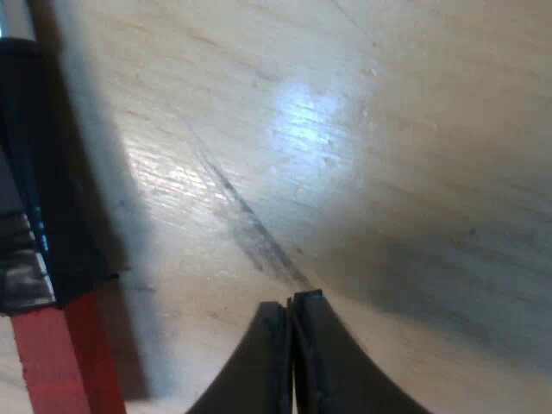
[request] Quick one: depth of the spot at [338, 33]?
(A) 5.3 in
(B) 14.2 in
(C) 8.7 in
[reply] (A)
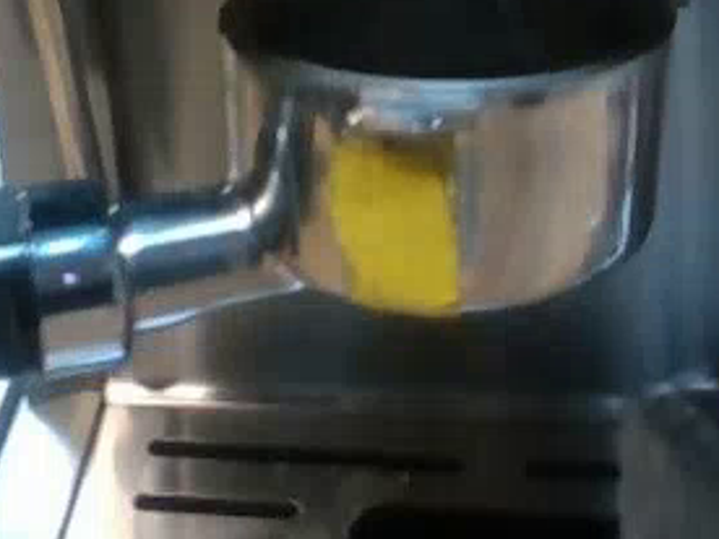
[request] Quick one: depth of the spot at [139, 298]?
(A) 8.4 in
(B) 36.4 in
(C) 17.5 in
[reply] (A)
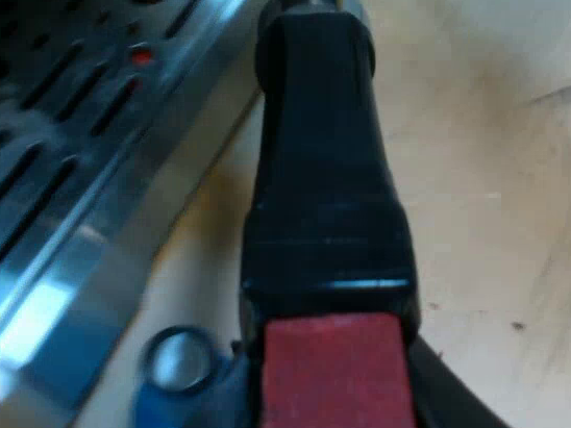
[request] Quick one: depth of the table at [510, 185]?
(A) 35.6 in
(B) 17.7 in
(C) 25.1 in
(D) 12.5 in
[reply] (D)
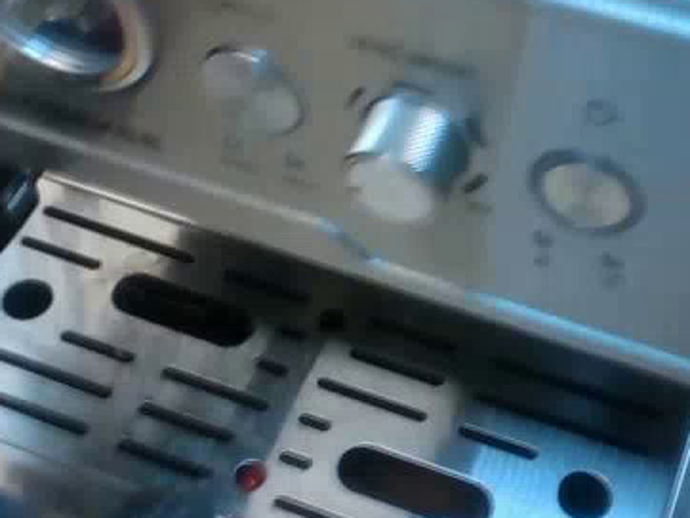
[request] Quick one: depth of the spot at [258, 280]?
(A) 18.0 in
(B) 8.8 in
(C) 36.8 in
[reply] (A)
